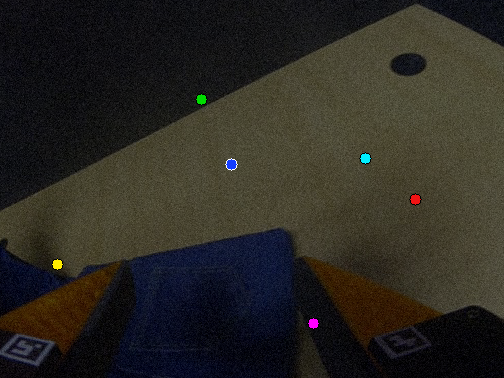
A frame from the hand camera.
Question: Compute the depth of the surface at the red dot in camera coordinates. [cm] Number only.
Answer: 29.4

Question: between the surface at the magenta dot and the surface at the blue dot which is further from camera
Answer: surface at the blue dot

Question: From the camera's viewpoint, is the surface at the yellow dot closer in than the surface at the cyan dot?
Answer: no

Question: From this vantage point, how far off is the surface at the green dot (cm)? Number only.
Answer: 49.9

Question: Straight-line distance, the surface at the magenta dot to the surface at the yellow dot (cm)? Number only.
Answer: 48.4

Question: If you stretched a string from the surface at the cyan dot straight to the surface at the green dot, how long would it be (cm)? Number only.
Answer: 28.8

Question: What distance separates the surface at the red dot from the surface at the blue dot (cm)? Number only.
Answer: 23.8

